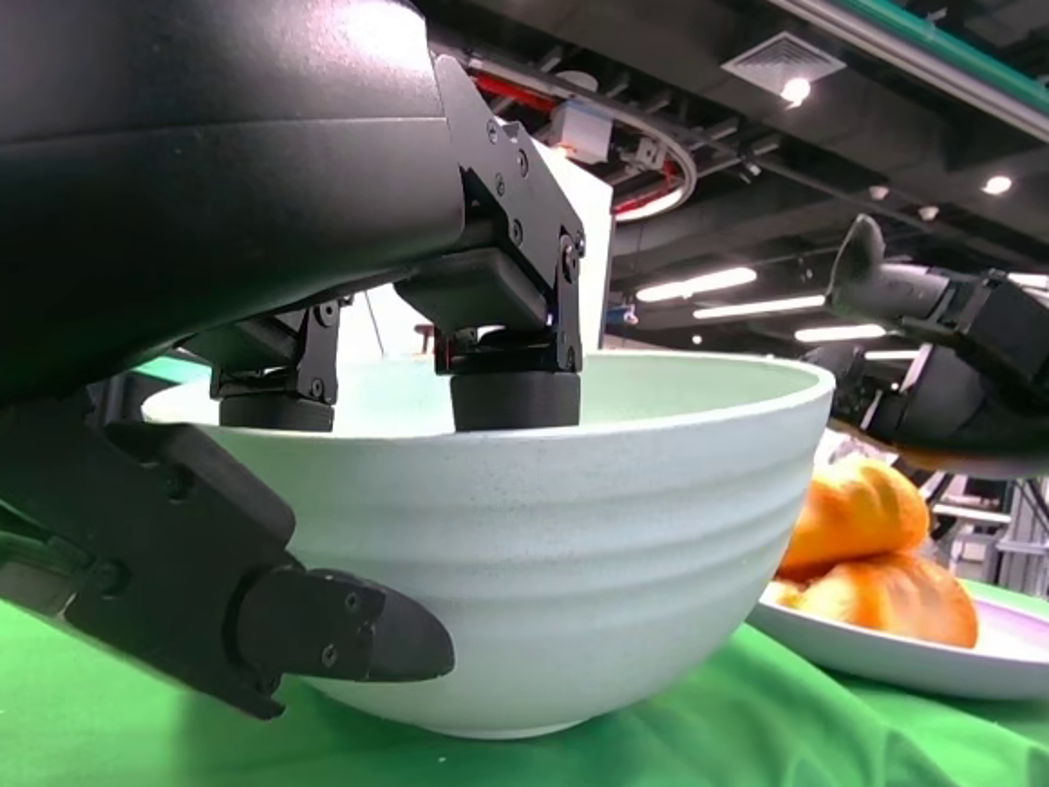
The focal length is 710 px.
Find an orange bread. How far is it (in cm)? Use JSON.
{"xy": [861, 511], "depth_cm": 33.0}
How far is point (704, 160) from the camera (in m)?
5.374
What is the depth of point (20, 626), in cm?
23.4
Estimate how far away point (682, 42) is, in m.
3.992
